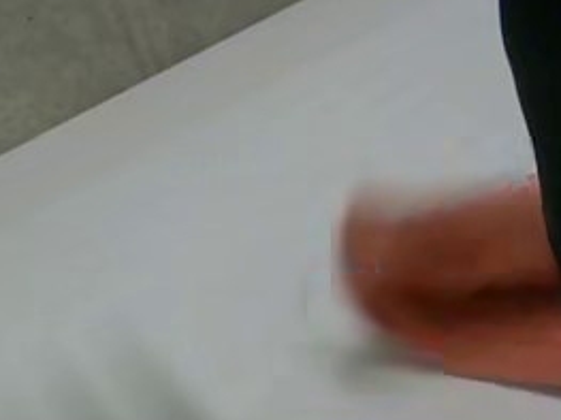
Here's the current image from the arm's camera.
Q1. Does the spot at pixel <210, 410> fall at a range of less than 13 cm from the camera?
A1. Nope.

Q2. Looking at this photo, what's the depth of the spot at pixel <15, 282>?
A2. 43.9 cm.

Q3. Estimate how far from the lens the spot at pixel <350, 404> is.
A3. 27.4 cm.

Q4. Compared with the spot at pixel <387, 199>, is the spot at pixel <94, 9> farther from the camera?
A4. Yep.

